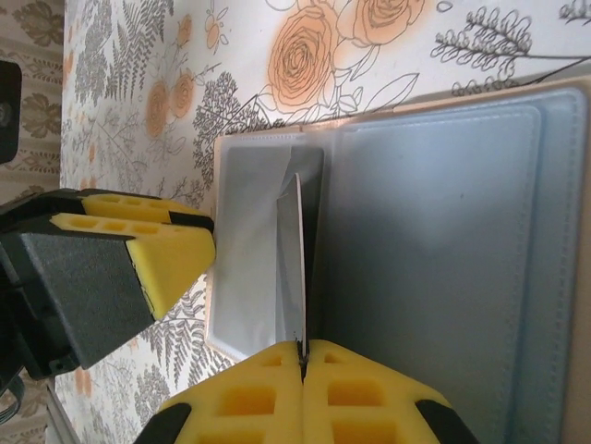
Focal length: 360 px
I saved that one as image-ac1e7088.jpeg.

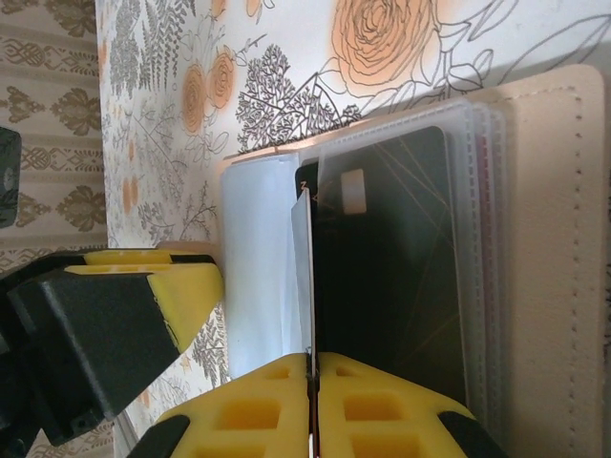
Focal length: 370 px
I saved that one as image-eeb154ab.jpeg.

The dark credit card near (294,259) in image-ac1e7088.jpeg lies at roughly 11.0 cm from the camera.
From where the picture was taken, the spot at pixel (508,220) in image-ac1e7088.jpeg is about 8.6 cm away.
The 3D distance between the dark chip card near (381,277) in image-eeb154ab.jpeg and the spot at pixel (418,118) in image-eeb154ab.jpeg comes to 4.0 cm.
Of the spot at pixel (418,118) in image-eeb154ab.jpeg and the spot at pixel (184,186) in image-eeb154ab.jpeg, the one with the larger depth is the spot at pixel (184,186) in image-eeb154ab.jpeg.
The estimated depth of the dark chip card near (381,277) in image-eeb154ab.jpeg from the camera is 9.7 cm.
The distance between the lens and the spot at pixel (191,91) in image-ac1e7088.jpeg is 21.1 cm.
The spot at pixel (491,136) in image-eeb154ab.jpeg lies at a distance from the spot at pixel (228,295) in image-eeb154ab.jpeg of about 14.1 cm.
